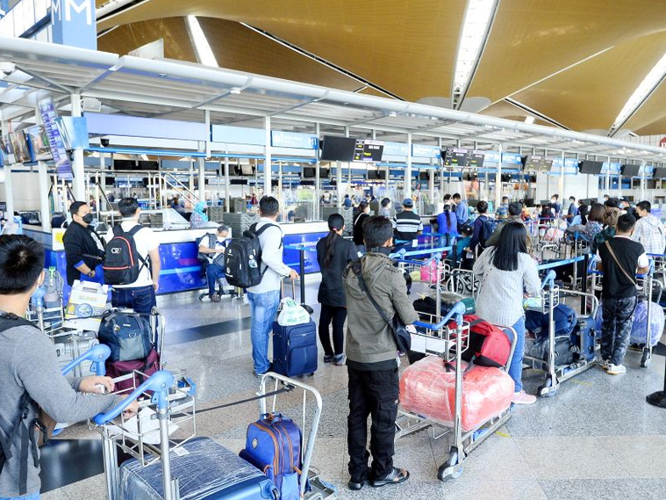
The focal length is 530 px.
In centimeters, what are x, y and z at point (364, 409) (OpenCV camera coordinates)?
(20, 99, 337)

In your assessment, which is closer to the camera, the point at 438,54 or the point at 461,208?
the point at 461,208

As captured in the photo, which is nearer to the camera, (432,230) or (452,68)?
(432,230)

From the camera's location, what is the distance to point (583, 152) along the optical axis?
22.8m

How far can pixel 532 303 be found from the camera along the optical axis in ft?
15.1

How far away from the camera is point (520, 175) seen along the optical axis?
23512mm

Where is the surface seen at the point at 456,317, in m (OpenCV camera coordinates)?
(0.84, 0.45, 3.59)

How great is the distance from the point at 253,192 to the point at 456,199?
33.6ft

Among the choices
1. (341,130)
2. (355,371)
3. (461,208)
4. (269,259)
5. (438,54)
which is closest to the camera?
(355,371)

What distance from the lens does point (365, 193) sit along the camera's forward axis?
2157 centimetres

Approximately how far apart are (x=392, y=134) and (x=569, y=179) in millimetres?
14061

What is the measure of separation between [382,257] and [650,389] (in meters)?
3.53

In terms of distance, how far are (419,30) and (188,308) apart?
19.7 meters

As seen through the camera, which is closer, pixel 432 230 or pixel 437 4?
pixel 432 230

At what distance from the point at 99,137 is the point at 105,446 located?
782 centimetres

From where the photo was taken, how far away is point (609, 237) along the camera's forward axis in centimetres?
570

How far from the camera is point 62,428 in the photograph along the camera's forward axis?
4371mm

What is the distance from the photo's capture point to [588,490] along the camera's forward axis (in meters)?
3.39

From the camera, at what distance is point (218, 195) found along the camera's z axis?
20526 mm

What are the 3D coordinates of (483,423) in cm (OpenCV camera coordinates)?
(117, 133, 413)

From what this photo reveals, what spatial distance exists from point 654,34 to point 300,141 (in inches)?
1141

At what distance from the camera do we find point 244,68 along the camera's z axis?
33843 mm

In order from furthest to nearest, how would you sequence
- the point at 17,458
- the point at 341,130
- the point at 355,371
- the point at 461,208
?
1. the point at 341,130
2. the point at 461,208
3. the point at 355,371
4. the point at 17,458
